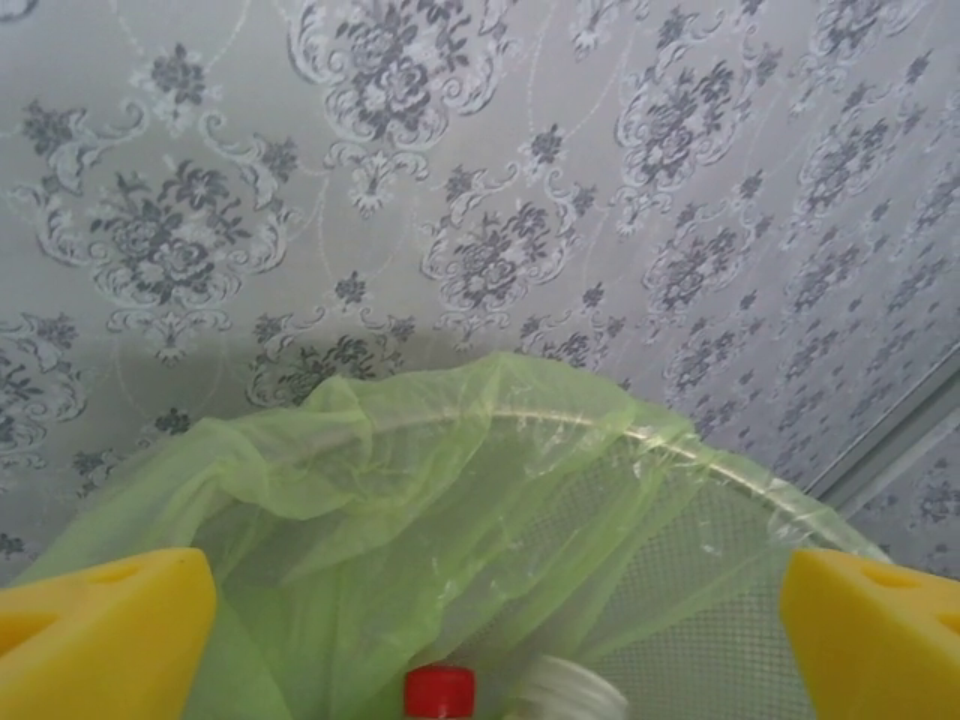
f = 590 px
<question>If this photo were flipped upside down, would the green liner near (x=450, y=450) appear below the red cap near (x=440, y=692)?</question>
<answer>Yes</answer>
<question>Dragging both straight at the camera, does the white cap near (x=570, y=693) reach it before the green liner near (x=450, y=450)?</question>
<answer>No</answer>
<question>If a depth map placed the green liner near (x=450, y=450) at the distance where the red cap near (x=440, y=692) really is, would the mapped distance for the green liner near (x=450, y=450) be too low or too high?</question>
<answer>Too high</answer>
